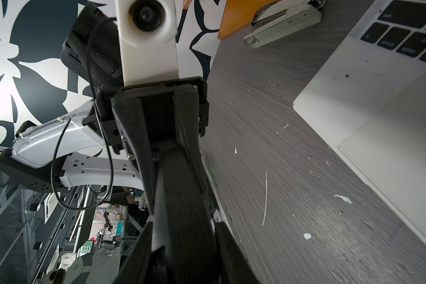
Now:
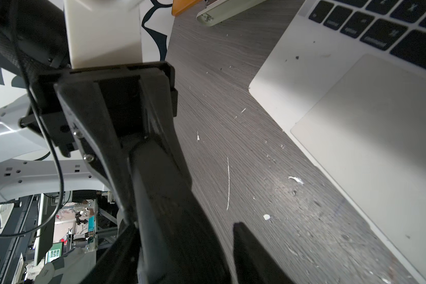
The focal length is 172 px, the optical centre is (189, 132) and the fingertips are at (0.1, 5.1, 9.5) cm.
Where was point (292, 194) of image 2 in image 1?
[338, 214]
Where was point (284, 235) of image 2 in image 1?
[327, 258]
